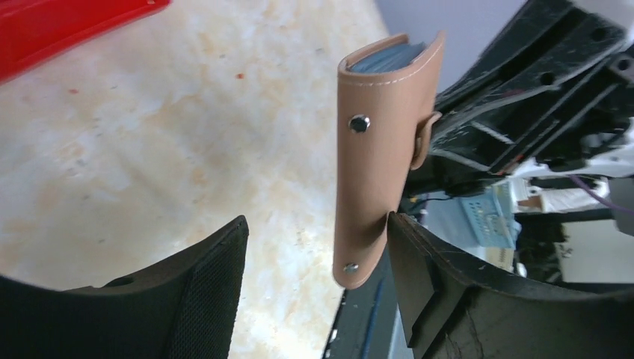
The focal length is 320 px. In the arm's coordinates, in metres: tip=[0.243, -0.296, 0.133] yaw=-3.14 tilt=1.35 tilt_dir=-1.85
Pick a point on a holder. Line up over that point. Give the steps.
Holder: at (381, 149)
Spot straight below the gripper: (322, 221)
Gap right in the image ≈ -0.017 m, after correcting for the viewing angle (in raw pixels, the point is right of the landing spot)
Gap up in the image ≈ 0.018 m
Image right, in the arm's axes = (cos(yaw), sin(yaw)) = (cos(-3.14), sin(-3.14)) = (-1.000, -0.002)
Image up, in the arm's axes = (-sin(yaw), cos(yaw)) = (0.002, -1.000)
Move = gap right · image right + gap up · image up = -0.017 · (-1.000, -0.002) + 0.018 · (0.002, -1.000) = (0.017, -0.018) m
Goal = tip + move = (0.243, -0.296) + (0.017, -0.018) = (0.260, -0.314) m
Length of the move = √(0.017² + (-0.018)²) = 0.025 m
Lined up already (within 0.02 m)? 0.025 ≥ 0.02, so no
